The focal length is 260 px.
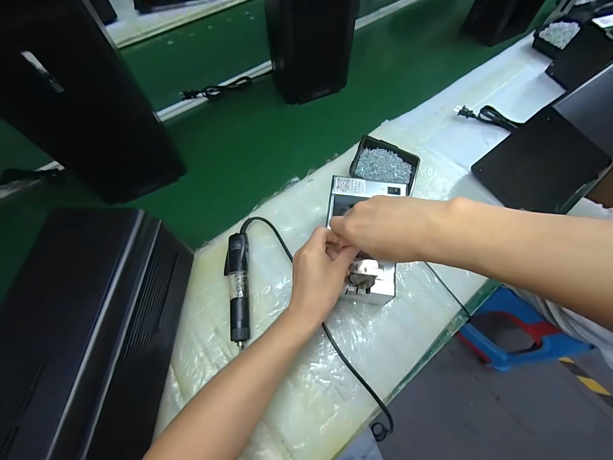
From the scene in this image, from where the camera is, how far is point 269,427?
415mm

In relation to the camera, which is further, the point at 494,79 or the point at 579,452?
the point at 579,452

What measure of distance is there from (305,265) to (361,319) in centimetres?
21.7

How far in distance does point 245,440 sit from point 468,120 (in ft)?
2.740

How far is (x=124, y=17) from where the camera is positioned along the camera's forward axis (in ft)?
3.166

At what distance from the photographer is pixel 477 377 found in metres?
1.096

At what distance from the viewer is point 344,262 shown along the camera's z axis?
1.140 ft

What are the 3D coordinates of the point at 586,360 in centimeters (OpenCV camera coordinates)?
(122.4, 56.9, 115.5)

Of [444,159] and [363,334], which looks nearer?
[363,334]

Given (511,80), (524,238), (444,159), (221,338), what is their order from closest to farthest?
1. (524,238)
2. (221,338)
3. (444,159)
4. (511,80)

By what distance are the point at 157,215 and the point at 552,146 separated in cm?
81.5

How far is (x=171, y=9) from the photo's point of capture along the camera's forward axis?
1022 millimetres

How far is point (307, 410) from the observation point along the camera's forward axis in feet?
1.386

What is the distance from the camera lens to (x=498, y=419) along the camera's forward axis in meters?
1.051

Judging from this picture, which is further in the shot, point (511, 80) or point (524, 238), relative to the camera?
point (511, 80)

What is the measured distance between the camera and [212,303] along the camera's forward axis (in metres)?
0.496

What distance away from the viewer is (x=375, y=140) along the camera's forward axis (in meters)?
0.595

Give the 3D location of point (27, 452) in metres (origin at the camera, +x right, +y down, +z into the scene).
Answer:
(-0.265, 0.211, 0.251)

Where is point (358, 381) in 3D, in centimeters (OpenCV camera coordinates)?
(8.6, 25.0, 43.6)

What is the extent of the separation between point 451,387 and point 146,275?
4.027 feet

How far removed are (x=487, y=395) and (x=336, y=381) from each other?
1.035 m

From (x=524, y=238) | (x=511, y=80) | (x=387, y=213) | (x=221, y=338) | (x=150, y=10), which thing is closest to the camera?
(x=524, y=238)

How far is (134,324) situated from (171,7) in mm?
1245
